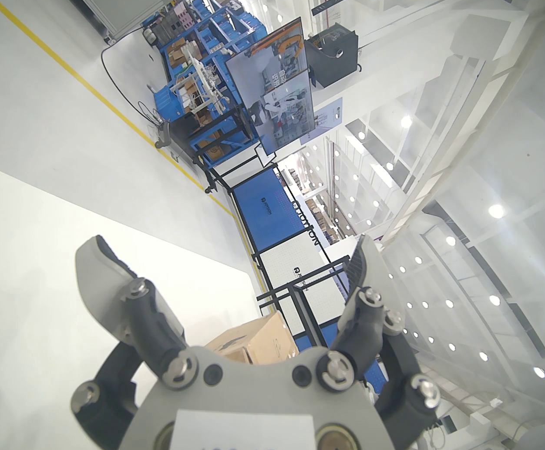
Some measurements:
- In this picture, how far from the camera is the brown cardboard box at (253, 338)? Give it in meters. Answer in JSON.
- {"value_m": 0.337}
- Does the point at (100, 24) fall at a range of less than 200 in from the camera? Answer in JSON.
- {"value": true}
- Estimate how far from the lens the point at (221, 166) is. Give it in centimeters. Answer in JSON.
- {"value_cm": 355.9}
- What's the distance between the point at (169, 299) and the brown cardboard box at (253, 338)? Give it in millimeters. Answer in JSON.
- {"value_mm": 205}
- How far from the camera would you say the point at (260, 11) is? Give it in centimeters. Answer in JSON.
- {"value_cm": 407.6}
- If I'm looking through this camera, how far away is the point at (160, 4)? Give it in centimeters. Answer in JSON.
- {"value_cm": 207.3}
